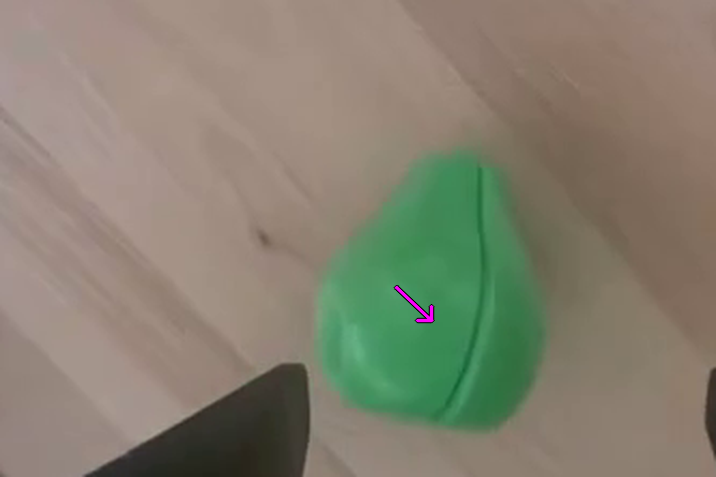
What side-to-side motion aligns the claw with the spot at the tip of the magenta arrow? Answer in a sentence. It's 0.6 inches to the left.
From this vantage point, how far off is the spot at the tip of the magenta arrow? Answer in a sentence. It's about 5.4 inches away.
